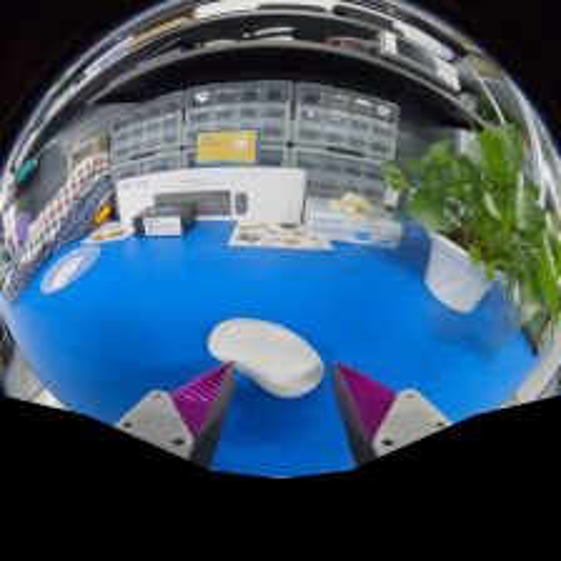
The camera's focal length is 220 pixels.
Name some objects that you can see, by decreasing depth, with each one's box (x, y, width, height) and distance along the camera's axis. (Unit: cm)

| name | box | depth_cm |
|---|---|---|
| clear plastic drawer cabinet | [291, 148, 97, 60] | 51.4 |
| clear plastic drawer cabinet | [183, 145, 105, 23] | 48.8 |
| white keyboard box | [118, 168, 188, 55] | 48.3 |
| clear plastic drawer cabinet | [113, 150, 70, 33] | 48.1 |
| paper sticker sheet | [83, 223, 50, 20] | 48.0 |
| paper sticker sheet | [228, 223, 105, 27] | 46.4 |
| white blue tissue box | [303, 198, 100, 50] | 44.3 |
| small black box | [133, 203, 65, 32] | 42.3 |
| clear plastic drawer cabinet | [293, 83, 105, 77] | 42.2 |
| yellow card | [195, 130, 63, 35] | 41.8 |
| clear plastic drawer cabinet | [110, 93, 73, 70] | 41.6 |
| clear plastic drawer cabinet | [183, 80, 110, 65] | 41.0 |
| white computer mouse | [208, 318, 115, 80] | 19.0 |

